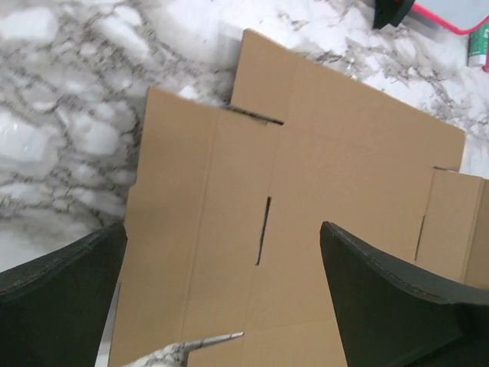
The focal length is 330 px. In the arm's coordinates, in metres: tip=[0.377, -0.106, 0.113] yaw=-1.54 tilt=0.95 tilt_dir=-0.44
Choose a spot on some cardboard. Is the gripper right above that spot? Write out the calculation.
Cardboard: at (478, 236)
Where the gripper would land: (156, 208)
Gap right in the picture ≈ 0.396 m
Gap up in the picture ≈ -0.058 m
Picture right, in the arm's axes = (cos(yaw), sin(yaw)) = (cos(-1.54), sin(-1.54)) = (0.031, -1.000)
Picture up, in the arm's axes = (-sin(yaw), cos(yaw)) = (1.000, 0.031)
Move = gap right × picture right + gap up × picture up = 0.396 × (0.031, -1.000) + (-0.058) × (1.000, 0.031) = (-0.046, -0.398) m
Target = tip + move = (0.377, -0.106) + (-0.046, -0.398) = (0.331, -0.504) m
Length of the move = √((-0.046)² + (-0.398)²) = 0.401 m
Lined up (within 0.02 m)? 0.401 ≥ 0.02, so no
